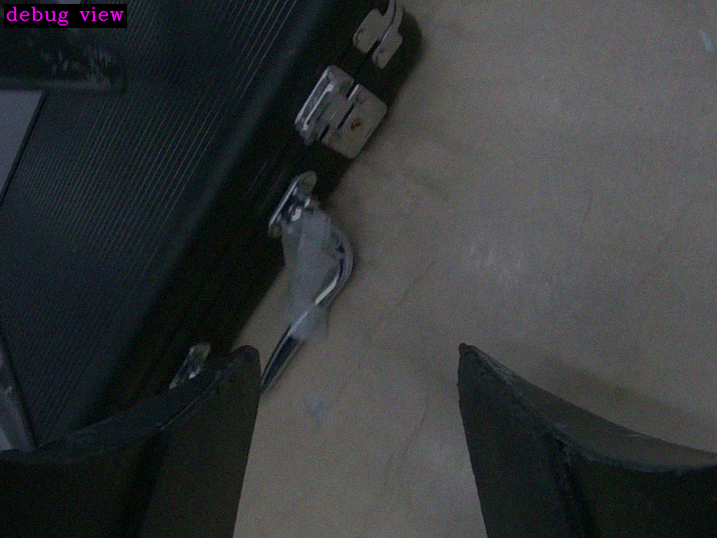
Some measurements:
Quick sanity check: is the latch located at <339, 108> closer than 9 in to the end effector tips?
Yes
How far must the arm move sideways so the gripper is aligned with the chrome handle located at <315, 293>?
Left by 0.8 in
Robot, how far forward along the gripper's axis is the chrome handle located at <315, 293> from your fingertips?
Approximately 2.7 in
